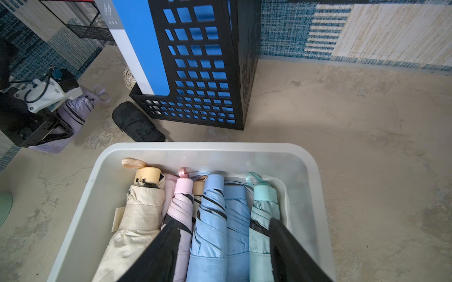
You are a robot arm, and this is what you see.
The lavender umbrella near x=75, y=110, when compared with the storage box near x=195, y=146 in the photo, sits on the left.
Pushing the storage box near x=195, y=146 to the lavender umbrella near x=75, y=110 moves it, in depth from the camera, farther
